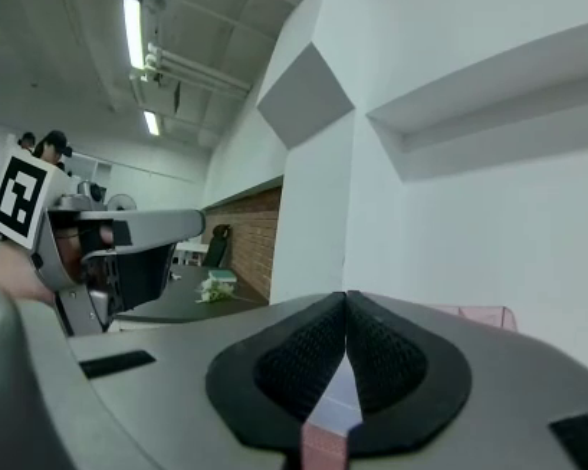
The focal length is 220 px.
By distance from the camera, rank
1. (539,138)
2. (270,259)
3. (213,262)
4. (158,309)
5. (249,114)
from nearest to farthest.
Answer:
(539,138), (158,309), (270,259), (249,114), (213,262)

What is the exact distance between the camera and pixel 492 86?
0.247 meters

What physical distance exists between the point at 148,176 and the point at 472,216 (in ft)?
20.979

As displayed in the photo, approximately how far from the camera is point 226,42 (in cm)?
202.4

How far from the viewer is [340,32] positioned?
42.8 centimetres

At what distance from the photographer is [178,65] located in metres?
2.111

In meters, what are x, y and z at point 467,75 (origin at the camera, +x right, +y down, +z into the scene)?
(0.313, -0.287, 0.245)

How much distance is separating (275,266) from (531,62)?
0.905m

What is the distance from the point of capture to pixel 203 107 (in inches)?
145.37

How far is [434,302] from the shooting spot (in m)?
0.443

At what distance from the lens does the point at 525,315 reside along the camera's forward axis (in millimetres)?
265

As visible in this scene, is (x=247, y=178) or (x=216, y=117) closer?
(x=247, y=178)

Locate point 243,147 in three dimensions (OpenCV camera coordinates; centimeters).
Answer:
(-50.3, -80.9, 197.4)

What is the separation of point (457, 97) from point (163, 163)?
6307 millimetres

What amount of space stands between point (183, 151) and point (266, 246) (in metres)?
5.186

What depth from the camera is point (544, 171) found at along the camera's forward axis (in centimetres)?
22.7

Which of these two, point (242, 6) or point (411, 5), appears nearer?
point (411, 5)

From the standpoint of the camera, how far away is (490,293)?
1.084ft

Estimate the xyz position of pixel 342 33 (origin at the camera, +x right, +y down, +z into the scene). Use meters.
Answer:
(0.109, -0.556, 0.432)

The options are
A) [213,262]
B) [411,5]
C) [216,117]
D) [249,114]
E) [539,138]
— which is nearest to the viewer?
[539,138]

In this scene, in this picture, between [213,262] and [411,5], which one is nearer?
[411,5]

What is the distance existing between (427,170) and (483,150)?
154 mm

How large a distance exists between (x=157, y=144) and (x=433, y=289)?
645.5 centimetres
